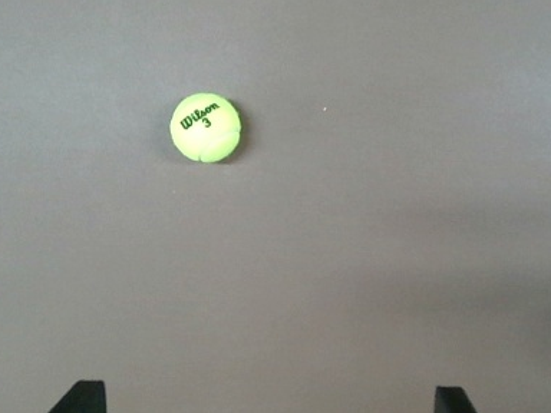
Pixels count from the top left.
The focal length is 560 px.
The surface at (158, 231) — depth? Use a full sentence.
The distance between the camera and the surface at (158, 231) comes out to 0.604 m.
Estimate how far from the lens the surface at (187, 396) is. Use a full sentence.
From the viewpoint of this photo, the surface at (187, 396) is 0.622 m away.
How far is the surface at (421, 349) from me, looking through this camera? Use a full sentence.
The camera is separated from the surface at (421, 349) by 0.604 m.
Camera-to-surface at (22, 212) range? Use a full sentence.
The camera is separated from the surface at (22, 212) by 0.609 m.
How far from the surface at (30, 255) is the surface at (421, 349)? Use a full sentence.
Between the surface at (421, 349) and the surface at (30, 255), the distance is 0.437 m.
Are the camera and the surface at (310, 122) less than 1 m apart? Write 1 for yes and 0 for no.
1
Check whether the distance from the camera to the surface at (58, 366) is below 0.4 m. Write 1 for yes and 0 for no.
0
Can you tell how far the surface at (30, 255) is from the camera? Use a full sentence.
In this image, the depth of the surface at (30, 255) is roughly 0.613 m.
